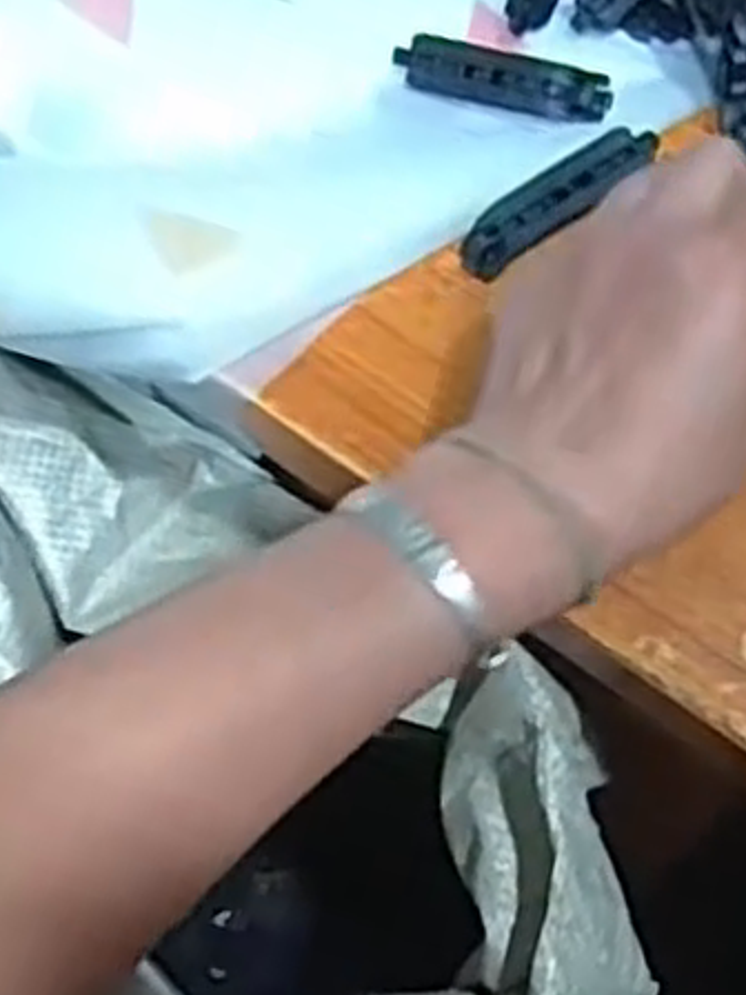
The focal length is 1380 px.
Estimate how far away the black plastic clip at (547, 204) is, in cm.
45.6
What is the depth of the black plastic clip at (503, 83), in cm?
47.2
